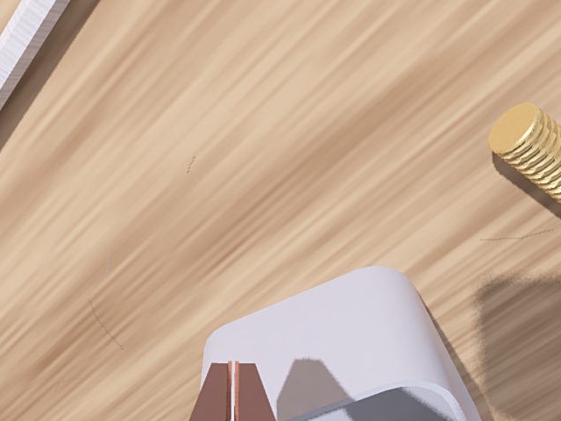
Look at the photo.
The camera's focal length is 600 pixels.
What's the 3D distance the spot at pixel 48,177 to the spot at pixel 514,136, in centimetres?
Answer: About 13.3 centimetres.
Quick one: depth of the spot at pixel 180,170, in centimetres?
Answer: About 18.1 centimetres.
In this picture, how far from the camera is the spot at pixel 514,136, in centimetres?
Answer: About 15.8 centimetres.
